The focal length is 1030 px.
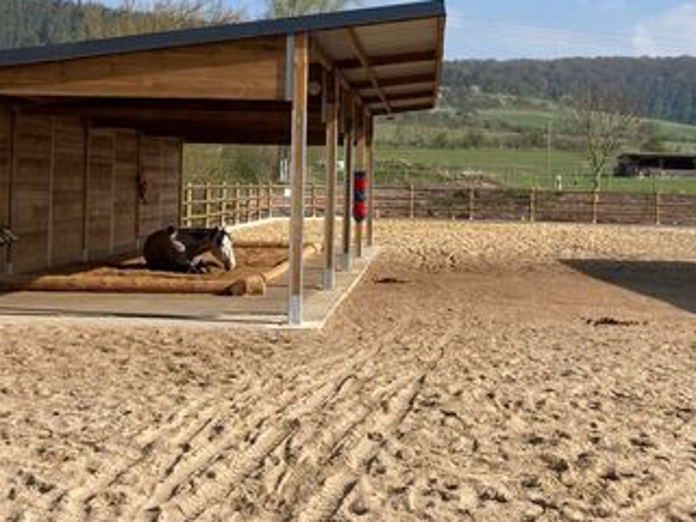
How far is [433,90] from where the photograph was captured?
17759 mm

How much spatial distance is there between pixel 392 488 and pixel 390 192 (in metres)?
32.1

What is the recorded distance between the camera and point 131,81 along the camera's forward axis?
10301 millimetres

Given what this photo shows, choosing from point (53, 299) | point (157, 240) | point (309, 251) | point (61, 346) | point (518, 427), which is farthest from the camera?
point (309, 251)

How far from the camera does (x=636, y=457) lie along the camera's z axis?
5568 millimetres

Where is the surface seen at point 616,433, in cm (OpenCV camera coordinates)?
(159, 102, 607)

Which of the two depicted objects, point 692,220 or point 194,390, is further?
point 692,220

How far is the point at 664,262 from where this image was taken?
20.2 metres

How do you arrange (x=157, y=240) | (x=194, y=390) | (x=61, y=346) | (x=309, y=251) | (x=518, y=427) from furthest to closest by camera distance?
(x=309, y=251) → (x=157, y=240) → (x=61, y=346) → (x=194, y=390) → (x=518, y=427)

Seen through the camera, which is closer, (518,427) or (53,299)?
(518,427)

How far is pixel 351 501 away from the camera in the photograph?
494 centimetres

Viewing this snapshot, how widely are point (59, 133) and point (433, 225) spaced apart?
685 inches

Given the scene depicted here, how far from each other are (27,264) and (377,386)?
8.21 metres

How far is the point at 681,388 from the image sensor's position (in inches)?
292

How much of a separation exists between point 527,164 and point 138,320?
5136cm

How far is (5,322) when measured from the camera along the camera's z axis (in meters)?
10.5

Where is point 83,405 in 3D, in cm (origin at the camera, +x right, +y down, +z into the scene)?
(-168, 92, 697)

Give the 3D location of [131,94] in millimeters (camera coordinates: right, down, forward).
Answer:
(-2113, -1645, 10327)

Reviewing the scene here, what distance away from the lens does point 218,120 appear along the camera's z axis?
16.2 m

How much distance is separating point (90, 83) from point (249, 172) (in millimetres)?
26573

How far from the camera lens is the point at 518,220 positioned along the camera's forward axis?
114 feet

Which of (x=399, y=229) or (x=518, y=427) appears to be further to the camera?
(x=399, y=229)

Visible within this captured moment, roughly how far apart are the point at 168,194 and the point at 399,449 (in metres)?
16.6
